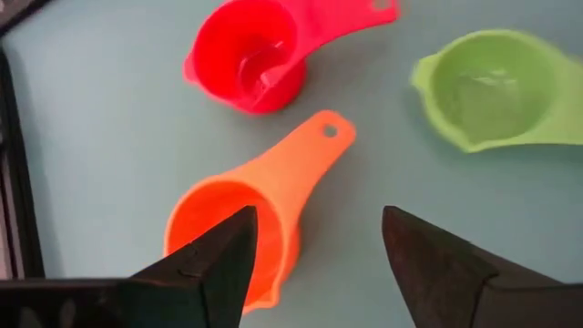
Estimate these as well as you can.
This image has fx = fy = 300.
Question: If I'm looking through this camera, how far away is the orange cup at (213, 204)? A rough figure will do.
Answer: 7 in, roughly.

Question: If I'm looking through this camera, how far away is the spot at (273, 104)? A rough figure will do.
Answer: 7 in, roughly.

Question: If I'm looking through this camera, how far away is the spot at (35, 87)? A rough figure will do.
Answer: 11 in, roughly.

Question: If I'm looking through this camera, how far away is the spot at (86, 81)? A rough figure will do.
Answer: 10 in, roughly.

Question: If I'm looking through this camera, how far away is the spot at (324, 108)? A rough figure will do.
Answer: 8 in, roughly.

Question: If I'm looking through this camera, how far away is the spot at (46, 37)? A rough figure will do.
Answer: 11 in, roughly.

